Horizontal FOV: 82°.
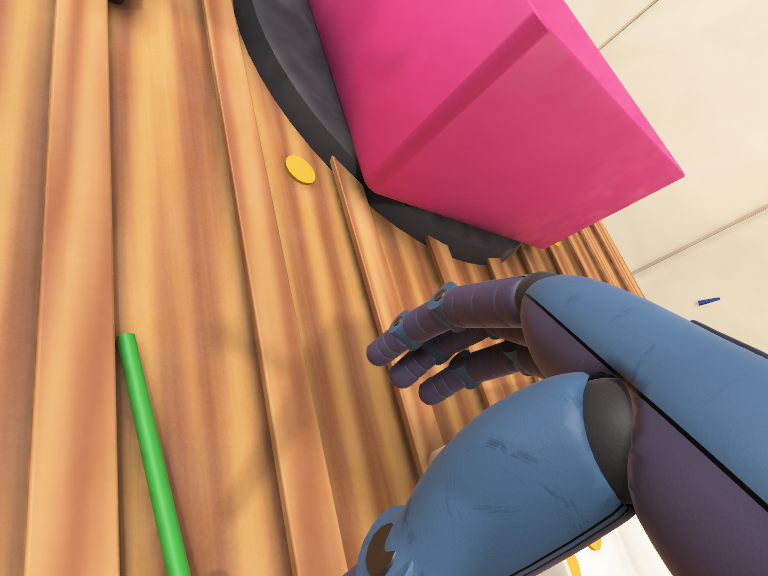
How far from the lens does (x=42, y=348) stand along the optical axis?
0.229 meters

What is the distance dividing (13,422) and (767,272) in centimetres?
160.5

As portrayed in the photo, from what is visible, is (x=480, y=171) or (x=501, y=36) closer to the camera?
(x=501, y=36)

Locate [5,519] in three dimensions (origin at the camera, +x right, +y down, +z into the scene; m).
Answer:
(-0.170, 0.104, 0.199)

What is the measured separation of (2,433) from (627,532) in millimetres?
562

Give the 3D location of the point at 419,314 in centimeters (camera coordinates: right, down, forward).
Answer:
(1.6, 1.2, 19.5)

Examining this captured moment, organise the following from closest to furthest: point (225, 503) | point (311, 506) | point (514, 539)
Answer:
point (514, 539), point (225, 503), point (311, 506)

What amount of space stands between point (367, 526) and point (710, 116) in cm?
161.2

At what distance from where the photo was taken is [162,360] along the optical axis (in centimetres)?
27.8

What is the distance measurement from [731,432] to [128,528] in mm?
264

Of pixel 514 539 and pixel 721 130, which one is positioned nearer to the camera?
pixel 514 539

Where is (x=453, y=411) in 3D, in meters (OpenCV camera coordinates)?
(0.069, 0.122, 0.439)

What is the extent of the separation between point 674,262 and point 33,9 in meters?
1.584

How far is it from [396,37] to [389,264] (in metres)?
0.232

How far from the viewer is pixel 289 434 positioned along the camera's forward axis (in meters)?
0.298

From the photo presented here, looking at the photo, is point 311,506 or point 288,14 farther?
point 288,14

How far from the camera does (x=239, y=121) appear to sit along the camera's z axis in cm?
41.9

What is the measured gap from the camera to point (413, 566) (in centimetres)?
9.0

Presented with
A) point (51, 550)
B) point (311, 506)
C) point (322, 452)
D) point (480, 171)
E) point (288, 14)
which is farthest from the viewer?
point (288, 14)

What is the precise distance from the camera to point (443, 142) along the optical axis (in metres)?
0.425

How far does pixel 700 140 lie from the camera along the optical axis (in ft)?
4.500

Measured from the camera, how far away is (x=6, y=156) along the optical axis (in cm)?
27.6

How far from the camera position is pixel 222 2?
499 millimetres
